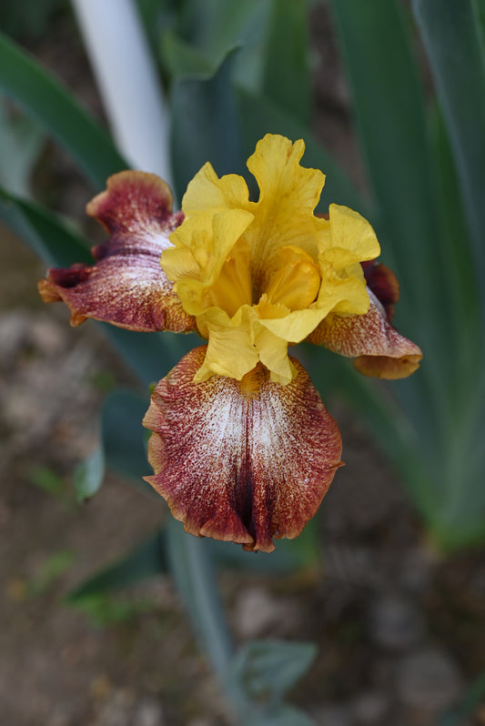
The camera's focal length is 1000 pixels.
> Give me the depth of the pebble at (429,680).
In camera coordinates, the pebble at (429,680) has a depth of 55.9 centimeters.
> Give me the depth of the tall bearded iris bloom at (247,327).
In camera coordinates, the tall bearded iris bloom at (247,327) has a depth of 29.7 centimeters.
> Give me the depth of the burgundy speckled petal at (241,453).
In camera coordinates, the burgundy speckled petal at (241,453) has a depth of 29.7 centimeters.
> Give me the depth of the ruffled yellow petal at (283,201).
In camera coordinates, the ruffled yellow petal at (283,201) has a depth of 31.0 centimeters.
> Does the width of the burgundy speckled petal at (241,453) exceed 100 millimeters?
no
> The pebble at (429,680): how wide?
The width of the pebble at (429,680) is 3.4 centimeters.
